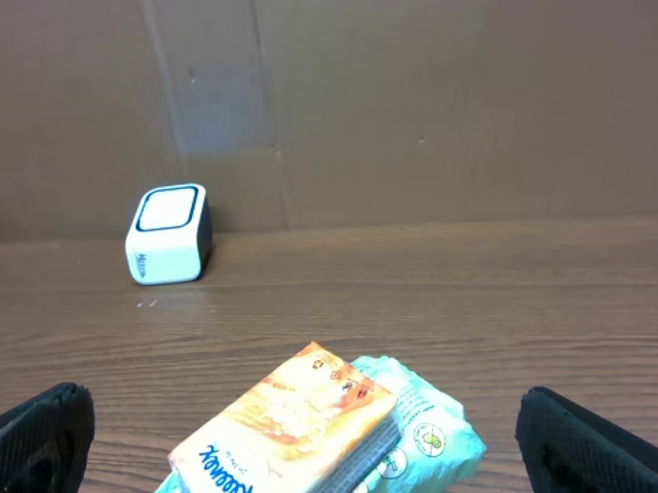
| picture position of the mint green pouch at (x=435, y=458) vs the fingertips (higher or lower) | lower |
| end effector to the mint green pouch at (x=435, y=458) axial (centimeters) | 4.7 |
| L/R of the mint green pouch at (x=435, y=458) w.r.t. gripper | right |
